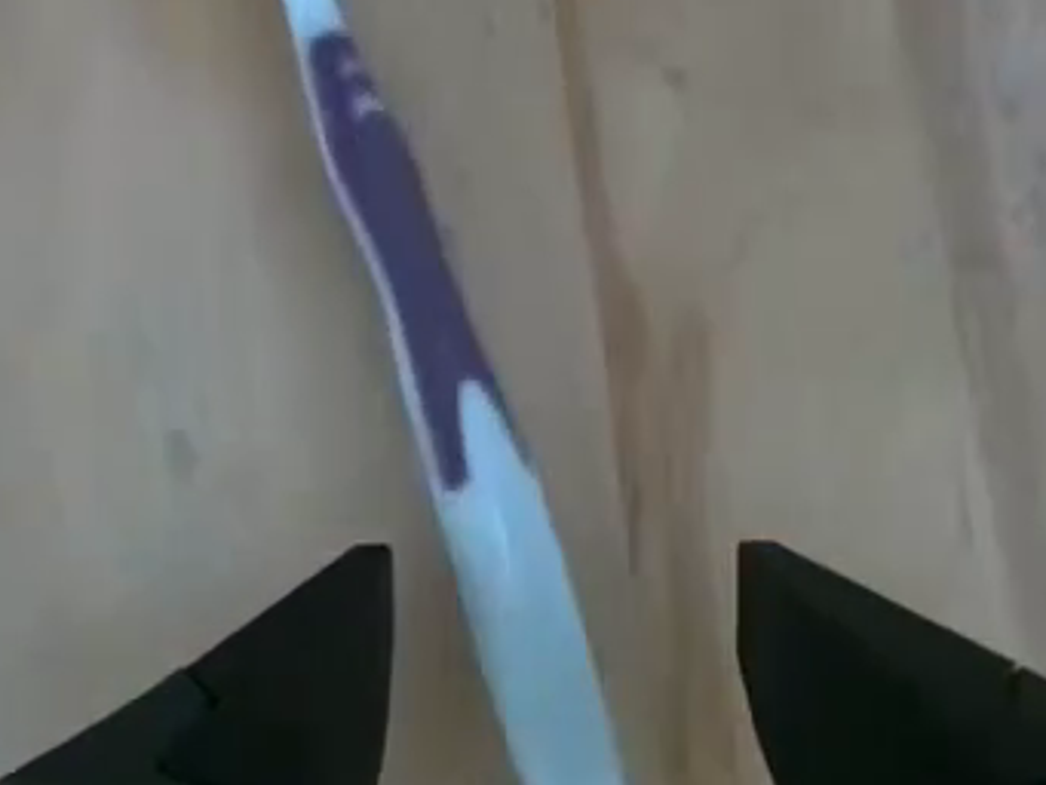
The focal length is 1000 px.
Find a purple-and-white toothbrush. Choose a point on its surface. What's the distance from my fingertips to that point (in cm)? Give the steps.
Where the fingertips would meet: at (557, 575), depth ≈ 11.0 cm
Purple-and-white toothbrush: at (495, 516), depth ≈ 11.4 cm
Ahead = object depth − fingertip depth = 11.4 − 11.0 = 0.4 cm
Right of the fingertips ≈ -0.7 cm
Down from the fingertips ≈ -0.6 cm
Straight-line distance = √(ahead² + right² + down²) = √(0.4² + (-0.7)² + (-0.6)²) = 1.0 cm
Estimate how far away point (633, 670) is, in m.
0.119
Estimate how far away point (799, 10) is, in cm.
13.0
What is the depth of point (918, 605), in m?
0.121
